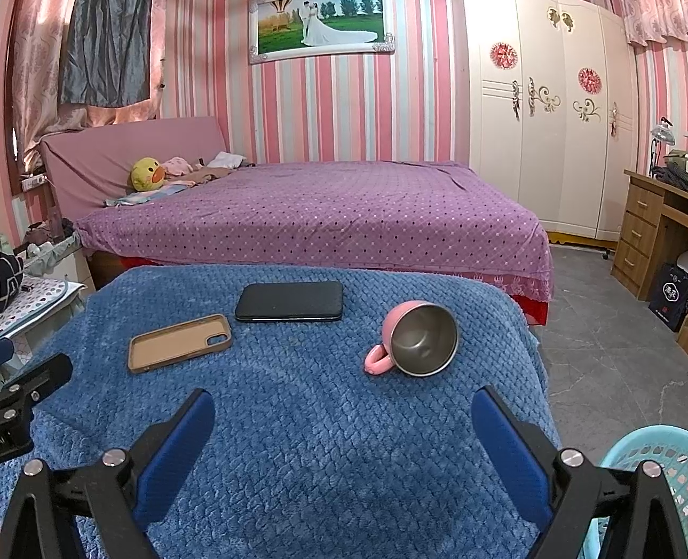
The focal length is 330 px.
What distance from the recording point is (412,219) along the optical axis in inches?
40.88

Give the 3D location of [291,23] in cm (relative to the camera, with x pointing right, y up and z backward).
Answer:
(-48.0, 238.8, -235.0)

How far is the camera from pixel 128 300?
1.637 feet

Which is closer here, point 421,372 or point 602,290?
point 421,372

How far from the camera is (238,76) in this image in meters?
2.634

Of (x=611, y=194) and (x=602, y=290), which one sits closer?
(x=602, y=290)

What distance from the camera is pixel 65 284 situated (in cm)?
69.1

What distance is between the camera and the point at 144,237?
121.0cm

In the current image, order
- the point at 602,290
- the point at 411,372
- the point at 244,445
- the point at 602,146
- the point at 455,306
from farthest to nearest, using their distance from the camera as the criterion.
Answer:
1. the point at 602,146
2. the point at 602,290
3. the point at 455,306
4. the point at 411,372
5. the point at 244,445

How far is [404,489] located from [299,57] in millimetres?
3212

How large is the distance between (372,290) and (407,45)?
9.255ft

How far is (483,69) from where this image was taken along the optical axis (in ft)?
6.042

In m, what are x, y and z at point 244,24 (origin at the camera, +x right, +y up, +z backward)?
(-0.948, 2.496, -2.375)

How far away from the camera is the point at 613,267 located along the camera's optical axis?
5.682 feet

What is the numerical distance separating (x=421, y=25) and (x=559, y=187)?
5.947 feet

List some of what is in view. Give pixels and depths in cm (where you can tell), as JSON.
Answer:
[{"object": "teal basket", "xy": [682, 510]}, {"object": "pink cup", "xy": [415, 339], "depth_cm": 36.0}, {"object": "blue blanket", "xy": [319, 478], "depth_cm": 23.6}]

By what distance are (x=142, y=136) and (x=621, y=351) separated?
3.056 m

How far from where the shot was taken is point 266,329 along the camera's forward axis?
0.433 m
